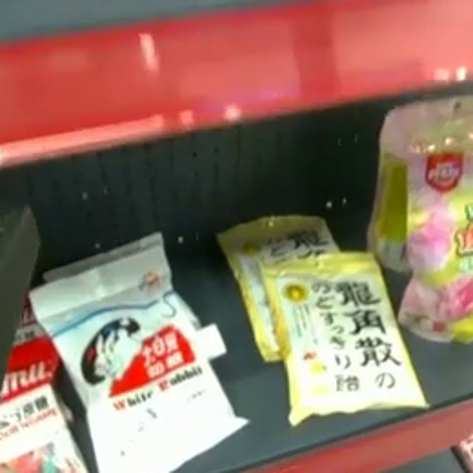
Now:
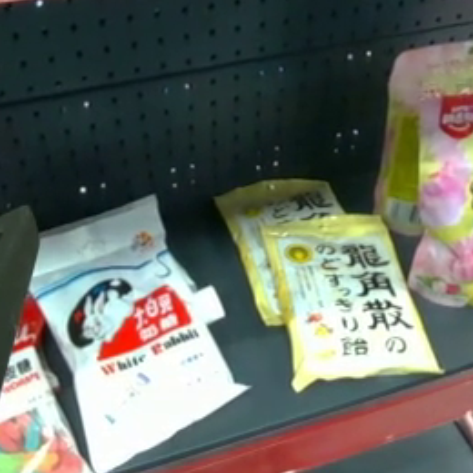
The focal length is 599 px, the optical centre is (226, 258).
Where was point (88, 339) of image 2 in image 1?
[100, 376]
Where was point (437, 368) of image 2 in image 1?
[423, 402]
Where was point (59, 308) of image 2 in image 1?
[72, 346]
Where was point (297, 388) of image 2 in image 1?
[293, 422]
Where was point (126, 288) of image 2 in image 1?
[135, 327]
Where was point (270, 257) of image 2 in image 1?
[268, 294]
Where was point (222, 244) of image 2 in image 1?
[225, 284]
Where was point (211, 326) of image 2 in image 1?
[214, 362]
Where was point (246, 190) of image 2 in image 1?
[246, 226]
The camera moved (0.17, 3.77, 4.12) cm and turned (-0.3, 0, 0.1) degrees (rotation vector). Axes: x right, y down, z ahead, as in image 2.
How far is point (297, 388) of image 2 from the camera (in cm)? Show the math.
Match in image 1: (293, 422)
Lens distortion: small
Corrected for the turn = (293, 422) rotated by (0.3, 0, -0.1) degrees = (293, 419)
Disparity in y = 419 - 388 = 31 px
Pixels from centre = 419 - 258 = 161 px
Depth = (focal length * move down - pixels from centre * move ahead) / disparity = (599 * 3.77 - 161 * 4.12) / 31 = (2258.23 - 663.32) / 31 = 1594.91 / 31 = 51.4 cm
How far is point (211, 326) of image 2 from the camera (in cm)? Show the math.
Match in image 1: (214, 362)
Lens distortion: small
Corrected for the turn = (214, 362) rotated by (0.3, 0, -0.1) degrees = (214, 359)
Disparity in y = 359 - 326 = 33 px
Pixels from centre = 359 - 258 = 101 px
Depth = (focal length * move down - pixels from centre * move ahead) / disparity = (599 * 3.77 - 101 * 4.12) / 33 = (2258.23 - 416.12) / 33 = 1842.11 / 33 = 55.8 cm
